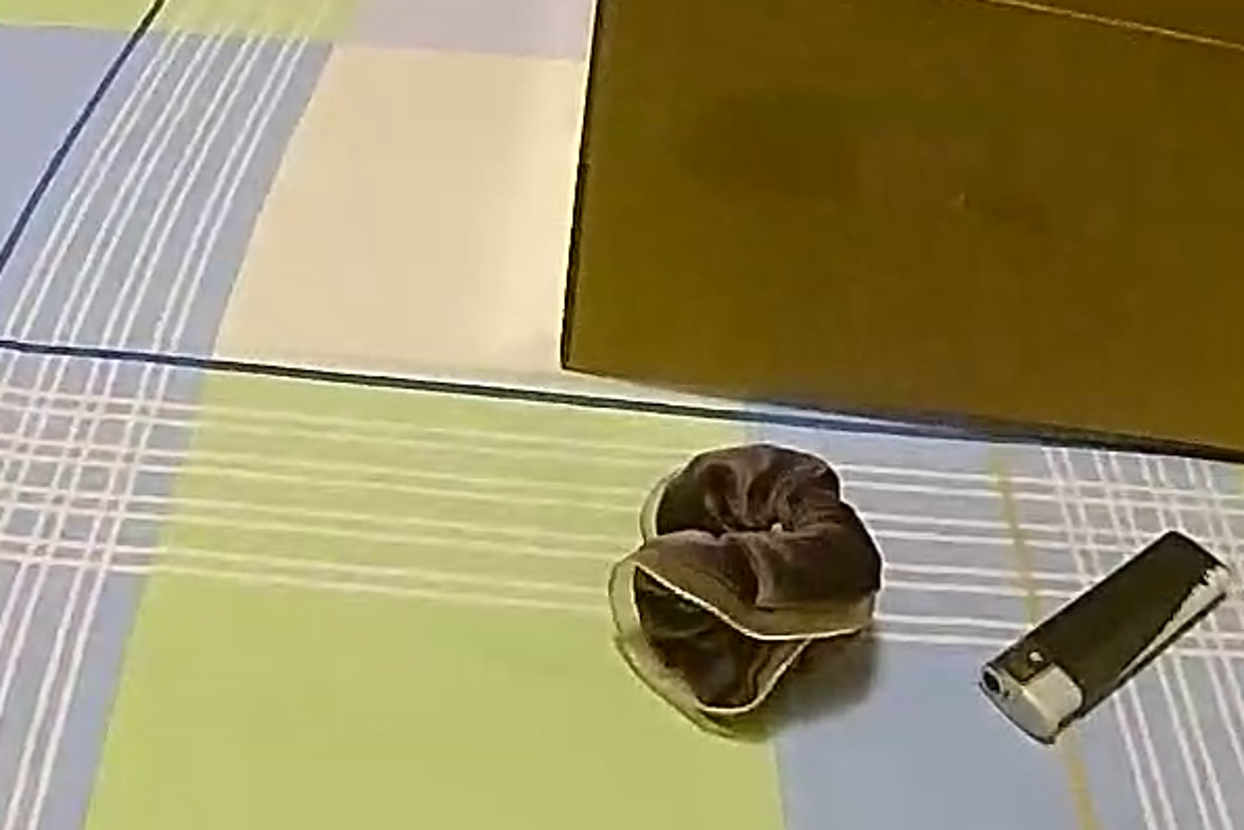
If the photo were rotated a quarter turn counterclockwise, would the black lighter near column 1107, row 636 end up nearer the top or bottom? Top
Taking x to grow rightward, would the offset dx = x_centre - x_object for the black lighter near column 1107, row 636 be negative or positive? Negative
